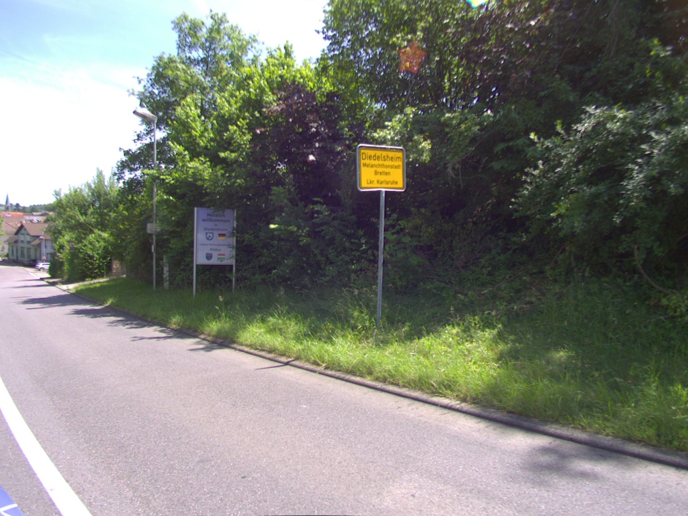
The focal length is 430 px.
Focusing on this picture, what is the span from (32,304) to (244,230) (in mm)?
9792

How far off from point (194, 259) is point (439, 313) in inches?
326

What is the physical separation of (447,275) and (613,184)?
2.99 metres

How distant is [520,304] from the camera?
6.64 metres

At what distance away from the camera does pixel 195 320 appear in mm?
8951

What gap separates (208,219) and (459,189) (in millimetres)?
6465

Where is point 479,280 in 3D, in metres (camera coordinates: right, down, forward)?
(2.38, 0.38, 7.80)

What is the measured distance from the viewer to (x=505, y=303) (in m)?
6.82

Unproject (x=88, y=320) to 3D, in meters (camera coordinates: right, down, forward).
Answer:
(-6.54, 1.56, 10.54)

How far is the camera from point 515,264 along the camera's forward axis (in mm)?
7806

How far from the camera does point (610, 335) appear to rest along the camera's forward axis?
5.46m

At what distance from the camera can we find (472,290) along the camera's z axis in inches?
295

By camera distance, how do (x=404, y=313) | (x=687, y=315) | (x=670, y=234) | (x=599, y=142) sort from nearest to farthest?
(x=687, y=315) → (x=670, y=234) → (x=599, y=142) → (x=404, y=313)

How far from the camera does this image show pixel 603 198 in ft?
19.4

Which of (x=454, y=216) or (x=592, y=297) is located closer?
(x=592, y=297)

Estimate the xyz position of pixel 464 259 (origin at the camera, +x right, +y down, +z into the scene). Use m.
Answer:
(2.32, 0.02, 8.54)

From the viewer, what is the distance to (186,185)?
1229 centimetres

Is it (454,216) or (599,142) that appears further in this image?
(454,216)

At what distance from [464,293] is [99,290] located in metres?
16.6

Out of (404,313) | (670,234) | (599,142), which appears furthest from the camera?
(404,313)

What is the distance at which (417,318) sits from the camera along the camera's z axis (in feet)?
23.5

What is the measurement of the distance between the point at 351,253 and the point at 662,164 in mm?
5354
